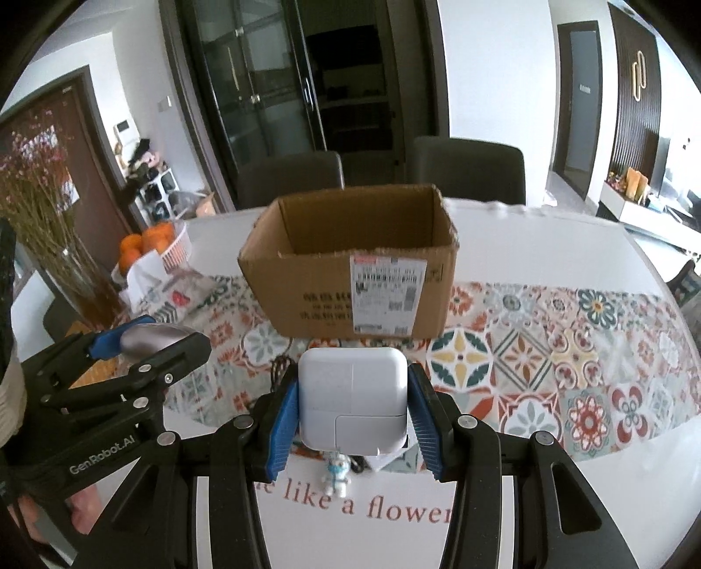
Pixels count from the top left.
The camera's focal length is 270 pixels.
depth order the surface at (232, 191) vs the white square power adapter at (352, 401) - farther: the surface at (232, 191)
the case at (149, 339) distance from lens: 12.4 centimetres
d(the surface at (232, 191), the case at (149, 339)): 198.7 centimetres
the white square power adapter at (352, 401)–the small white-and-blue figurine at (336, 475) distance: 19.8 centimetres
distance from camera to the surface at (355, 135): 285.4 centimetres
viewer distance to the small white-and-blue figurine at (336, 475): 23.3 centimetres
